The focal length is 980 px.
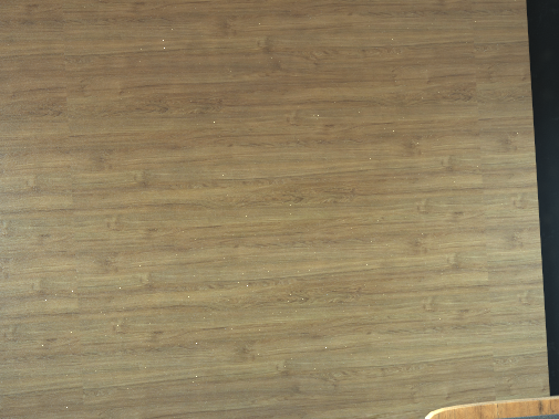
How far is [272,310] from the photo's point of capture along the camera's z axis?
694 centimetres

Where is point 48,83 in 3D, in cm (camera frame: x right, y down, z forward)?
(-159, -87, 681)

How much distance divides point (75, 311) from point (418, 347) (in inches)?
96.1

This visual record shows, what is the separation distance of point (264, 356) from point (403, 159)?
1733 mm

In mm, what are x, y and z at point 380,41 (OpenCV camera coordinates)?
(730, -1218, 7093)

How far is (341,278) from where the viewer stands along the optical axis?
23.0ft

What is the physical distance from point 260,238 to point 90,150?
1329mm

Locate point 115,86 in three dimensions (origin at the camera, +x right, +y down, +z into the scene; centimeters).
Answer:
(-114, -85, 686)

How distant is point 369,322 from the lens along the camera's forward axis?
701 centimetres

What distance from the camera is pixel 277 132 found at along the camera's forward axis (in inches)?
275

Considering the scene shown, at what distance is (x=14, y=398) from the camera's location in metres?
6.71

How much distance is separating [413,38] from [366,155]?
3.04 feet

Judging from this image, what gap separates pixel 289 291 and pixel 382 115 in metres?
1.44

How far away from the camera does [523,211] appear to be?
718cm

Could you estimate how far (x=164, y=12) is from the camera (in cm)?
692

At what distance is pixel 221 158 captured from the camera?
693cm

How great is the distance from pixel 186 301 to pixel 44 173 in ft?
4.31

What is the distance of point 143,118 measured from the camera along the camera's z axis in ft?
22.6
